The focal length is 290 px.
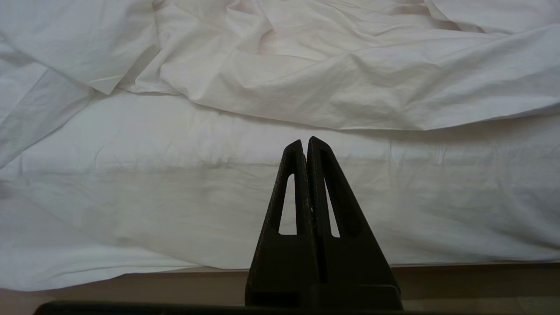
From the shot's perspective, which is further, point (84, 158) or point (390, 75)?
point (84, 158)

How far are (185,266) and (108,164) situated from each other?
8.65 inches

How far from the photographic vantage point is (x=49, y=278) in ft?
1.64

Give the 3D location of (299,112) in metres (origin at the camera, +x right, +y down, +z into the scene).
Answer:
(0.025, -0.064, 0.384)

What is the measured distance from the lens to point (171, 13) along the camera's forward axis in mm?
476

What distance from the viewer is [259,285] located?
0.234ft

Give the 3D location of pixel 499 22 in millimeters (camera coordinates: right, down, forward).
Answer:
(350, -221, 451)

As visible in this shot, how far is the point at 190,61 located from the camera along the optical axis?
0.44 m

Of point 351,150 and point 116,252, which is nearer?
point 351,150

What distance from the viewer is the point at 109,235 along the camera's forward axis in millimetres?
477

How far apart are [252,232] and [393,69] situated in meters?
0.32

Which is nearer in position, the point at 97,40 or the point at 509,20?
the point at 97,40

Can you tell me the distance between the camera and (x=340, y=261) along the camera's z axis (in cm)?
7.7

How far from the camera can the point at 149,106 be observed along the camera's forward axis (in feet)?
1.47

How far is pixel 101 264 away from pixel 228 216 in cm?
25.5

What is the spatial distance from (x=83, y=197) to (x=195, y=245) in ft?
0.61

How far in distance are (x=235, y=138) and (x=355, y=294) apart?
0.36m

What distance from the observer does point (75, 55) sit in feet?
1.32

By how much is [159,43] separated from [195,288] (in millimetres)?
444

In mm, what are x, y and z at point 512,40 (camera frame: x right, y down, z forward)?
(260, -135, 316)

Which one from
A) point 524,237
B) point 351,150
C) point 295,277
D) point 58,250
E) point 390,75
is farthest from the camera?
point 58,250

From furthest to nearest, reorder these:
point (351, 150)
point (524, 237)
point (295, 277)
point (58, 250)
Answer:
point (58, 250) > point (524, 237) > point (351, 150) > point (295, 277)

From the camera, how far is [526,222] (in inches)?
17.09
